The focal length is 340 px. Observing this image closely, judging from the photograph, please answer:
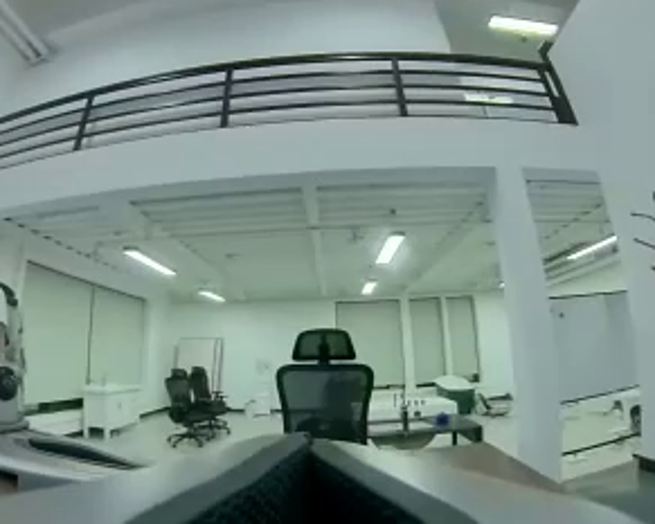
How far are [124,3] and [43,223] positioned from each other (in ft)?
8.848

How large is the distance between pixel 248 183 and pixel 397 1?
104.55 inches

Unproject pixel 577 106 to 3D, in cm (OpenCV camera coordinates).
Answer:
(210.8, -132.4, 239.7)

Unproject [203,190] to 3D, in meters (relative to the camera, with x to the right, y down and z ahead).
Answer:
(-0.946, -0.558, 2.503)

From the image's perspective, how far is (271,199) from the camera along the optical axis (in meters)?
3.105

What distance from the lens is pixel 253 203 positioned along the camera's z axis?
124.79 inches

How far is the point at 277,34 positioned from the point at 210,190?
5.819ft

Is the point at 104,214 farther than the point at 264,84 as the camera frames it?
Yes

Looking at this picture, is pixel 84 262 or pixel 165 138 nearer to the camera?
pixel 165 138

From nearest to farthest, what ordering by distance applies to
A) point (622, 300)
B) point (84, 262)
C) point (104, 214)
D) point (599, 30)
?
point (599, 30) → point (622, 300) → point (104, 214) → point (84, 262)

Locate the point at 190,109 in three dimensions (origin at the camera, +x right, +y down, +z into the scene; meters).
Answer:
(-1.160, -1.314, 2.662)

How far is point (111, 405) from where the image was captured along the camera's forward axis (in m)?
4.509

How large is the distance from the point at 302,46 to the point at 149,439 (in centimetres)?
556.2

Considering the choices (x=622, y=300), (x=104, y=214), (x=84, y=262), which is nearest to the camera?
(x=622, y=300)

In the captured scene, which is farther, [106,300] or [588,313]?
[106,300]

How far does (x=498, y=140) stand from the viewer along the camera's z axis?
2.322 m

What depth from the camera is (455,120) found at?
2.354m

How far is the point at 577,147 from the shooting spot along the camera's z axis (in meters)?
2.322

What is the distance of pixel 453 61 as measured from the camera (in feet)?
8.851

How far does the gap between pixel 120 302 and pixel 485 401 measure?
22.236 feet

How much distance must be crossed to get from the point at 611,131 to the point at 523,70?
1.139 m

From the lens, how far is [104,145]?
2.638m

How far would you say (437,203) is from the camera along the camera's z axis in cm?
337.2
